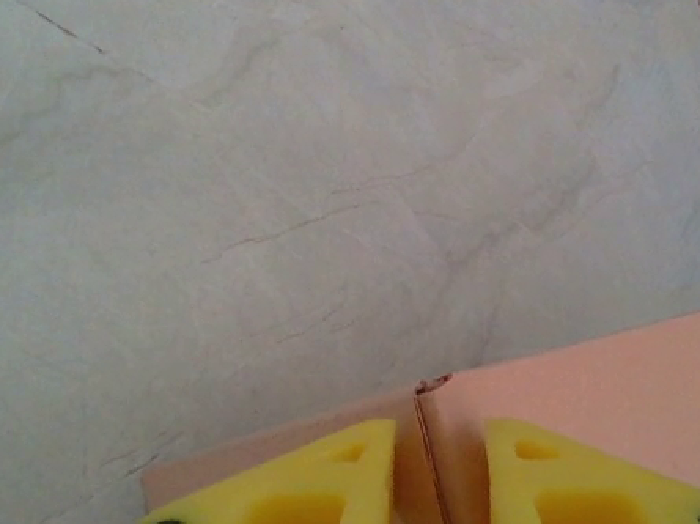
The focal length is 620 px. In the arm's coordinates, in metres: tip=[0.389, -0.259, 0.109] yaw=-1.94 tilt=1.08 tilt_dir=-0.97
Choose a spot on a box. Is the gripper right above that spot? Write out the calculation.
Box: at (614, 392)
Where the gripper would land: (436, 454)
Offset right in the picture ≈ 0.055 m
Offset up in the picture ≈ 0.011 m
Picture right, in the arm's axes = (cos(yaw), sin(yaw)) = (cos(-1.94), sin(-1.94)) = (-0.361, -0.933)
Picture up, in the arm's axes = (-sin(yaw), cos(yaw)) = (0.933, -0.361)
Move = offset right · picture right + offset up · picture up = 0.055 · (-0.361, -0.933) + 0.011 · (0.933, -0.361) = (-0.010, -0.055) m
Target = tip + move = (0.389, -0.259) + (-0.010, -0.055) = (0.379, -0.314) m
Length of the move = √((-0.010)² + (-0.055)²) = 0.056 m
Lined up (within 0.02 m)? 0.056 ≥ 0.02, so no
